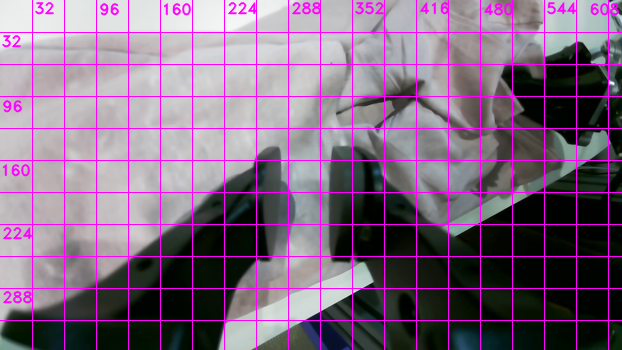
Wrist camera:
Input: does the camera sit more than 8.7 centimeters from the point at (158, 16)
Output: Yes.
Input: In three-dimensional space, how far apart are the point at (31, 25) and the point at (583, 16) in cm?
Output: 55.8 centimeters.
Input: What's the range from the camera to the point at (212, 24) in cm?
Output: 16.9 centimeters.
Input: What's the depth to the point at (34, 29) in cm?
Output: 13.2 centimeters.
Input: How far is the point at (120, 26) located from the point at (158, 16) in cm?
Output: 2.1 centimeters.
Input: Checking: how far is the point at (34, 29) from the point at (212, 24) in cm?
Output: 9.0 centimeters.
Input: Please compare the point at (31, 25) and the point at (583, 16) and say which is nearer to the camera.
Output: The point at (31, 25).
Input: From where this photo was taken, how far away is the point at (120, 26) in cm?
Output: 14.9 centimeters.
